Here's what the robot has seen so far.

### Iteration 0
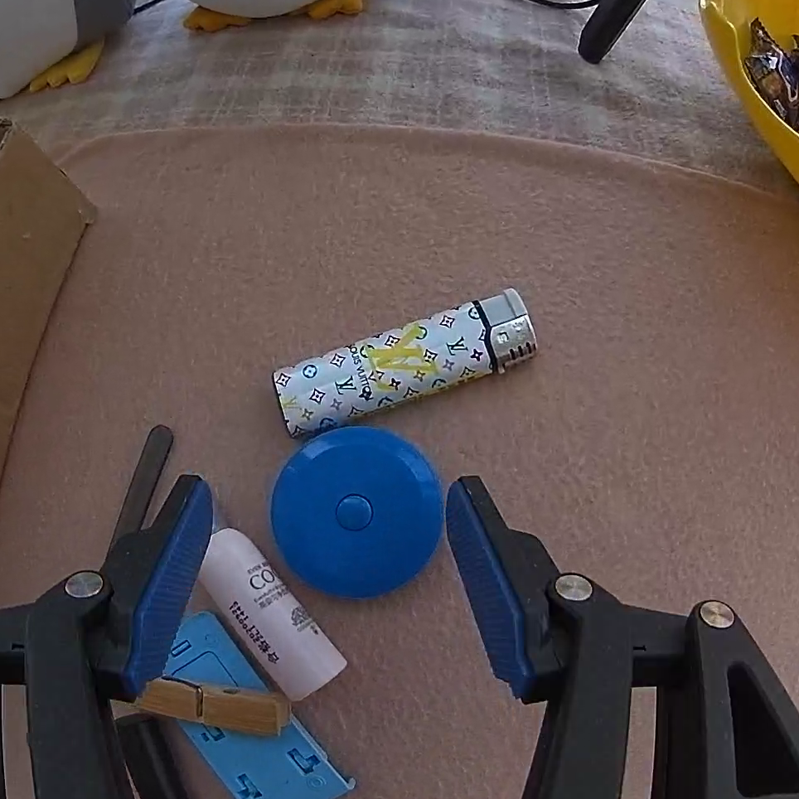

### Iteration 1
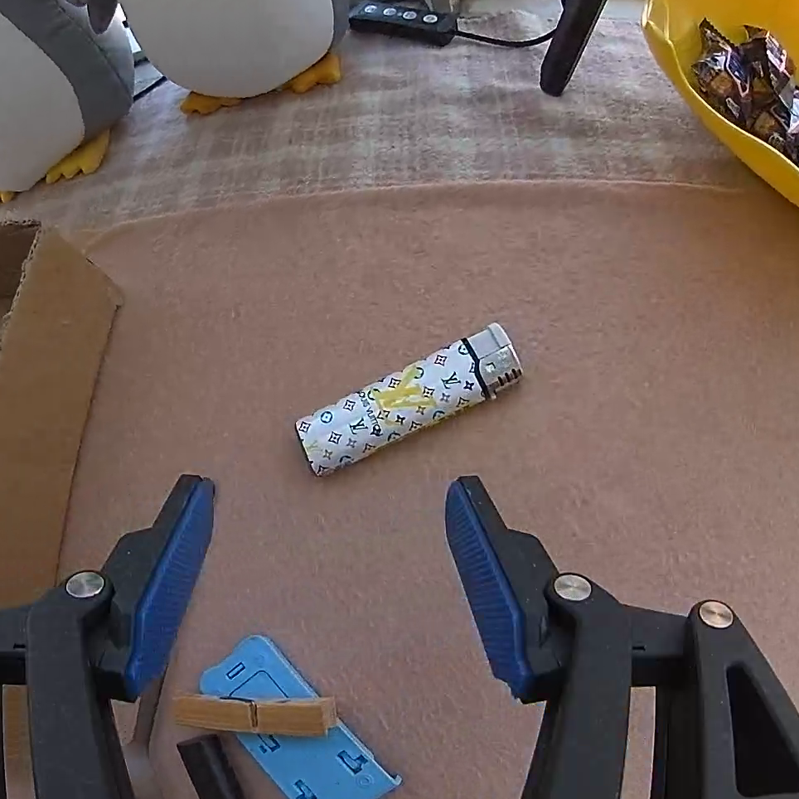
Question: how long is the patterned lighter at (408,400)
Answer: About 8.1 cm.

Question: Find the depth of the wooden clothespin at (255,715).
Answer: About 13.8 cm.

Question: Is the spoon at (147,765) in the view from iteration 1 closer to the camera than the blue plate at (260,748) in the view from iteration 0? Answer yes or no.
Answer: No.

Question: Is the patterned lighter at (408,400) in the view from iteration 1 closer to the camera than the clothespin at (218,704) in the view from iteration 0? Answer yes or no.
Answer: No.

